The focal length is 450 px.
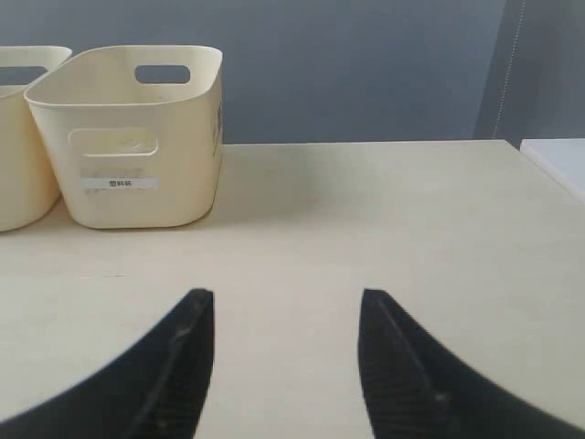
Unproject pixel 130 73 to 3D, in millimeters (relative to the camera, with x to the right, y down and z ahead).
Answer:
(-219, -172, 618)

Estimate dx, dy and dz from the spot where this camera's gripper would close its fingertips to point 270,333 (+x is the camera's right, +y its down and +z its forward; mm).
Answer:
(-16, 74, 238)

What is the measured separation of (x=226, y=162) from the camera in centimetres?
62.8

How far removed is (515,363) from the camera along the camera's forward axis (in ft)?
1.102

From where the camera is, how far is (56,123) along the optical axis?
0.403 meters

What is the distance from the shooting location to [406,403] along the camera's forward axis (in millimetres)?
82

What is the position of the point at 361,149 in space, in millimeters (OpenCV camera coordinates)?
(104, -75, 666)

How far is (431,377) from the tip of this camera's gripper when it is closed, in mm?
49

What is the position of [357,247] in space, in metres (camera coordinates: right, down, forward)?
(0.068, 0.048, 0.458)

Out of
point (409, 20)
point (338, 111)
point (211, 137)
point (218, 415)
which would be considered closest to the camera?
point (218, 415)

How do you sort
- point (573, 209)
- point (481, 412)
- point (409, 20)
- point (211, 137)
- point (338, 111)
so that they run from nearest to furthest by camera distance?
point (481, 412), point (211, 137), point (573, 209), point (409, 20), point (338, 111)

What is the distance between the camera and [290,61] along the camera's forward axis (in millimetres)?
899

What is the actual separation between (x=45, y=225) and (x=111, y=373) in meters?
0.473

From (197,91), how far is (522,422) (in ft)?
2.022

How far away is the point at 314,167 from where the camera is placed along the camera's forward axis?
2.019 ft

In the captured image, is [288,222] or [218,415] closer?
[218,415]

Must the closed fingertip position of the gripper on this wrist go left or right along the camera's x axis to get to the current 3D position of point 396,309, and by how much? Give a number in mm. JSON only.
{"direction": "right", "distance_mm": 25}

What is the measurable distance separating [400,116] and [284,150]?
410 millimetres

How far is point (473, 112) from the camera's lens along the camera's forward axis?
98.2cm

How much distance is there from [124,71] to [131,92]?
0.029 m

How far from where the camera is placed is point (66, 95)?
507 mm

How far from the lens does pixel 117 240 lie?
1.520ft

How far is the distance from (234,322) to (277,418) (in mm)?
92

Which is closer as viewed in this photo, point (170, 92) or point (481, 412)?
point (481, 412)

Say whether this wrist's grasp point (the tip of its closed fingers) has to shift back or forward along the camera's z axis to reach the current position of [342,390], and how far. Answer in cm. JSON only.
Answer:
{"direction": "forward", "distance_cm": 19.5}

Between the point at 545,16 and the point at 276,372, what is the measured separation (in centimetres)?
80.8

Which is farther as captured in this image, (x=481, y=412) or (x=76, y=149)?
(x=76, y=149)
